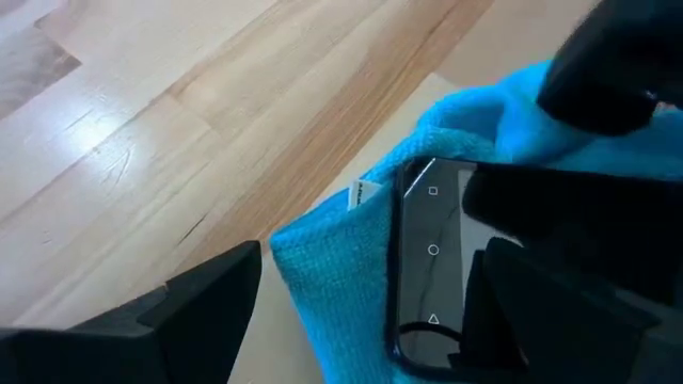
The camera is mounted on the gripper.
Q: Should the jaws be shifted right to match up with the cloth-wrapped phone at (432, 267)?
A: Yes.
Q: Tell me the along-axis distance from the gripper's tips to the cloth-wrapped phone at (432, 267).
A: 0.005 meters.
